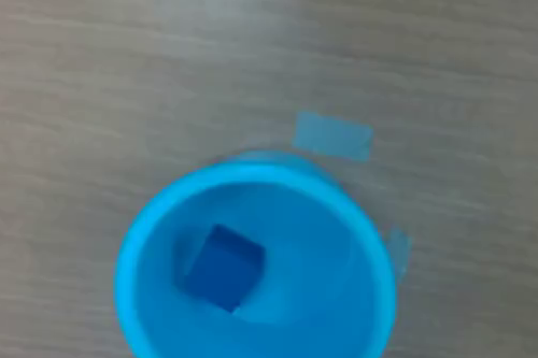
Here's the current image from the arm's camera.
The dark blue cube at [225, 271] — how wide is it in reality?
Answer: ~1.0 in
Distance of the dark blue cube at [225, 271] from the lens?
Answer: ~10.8 in
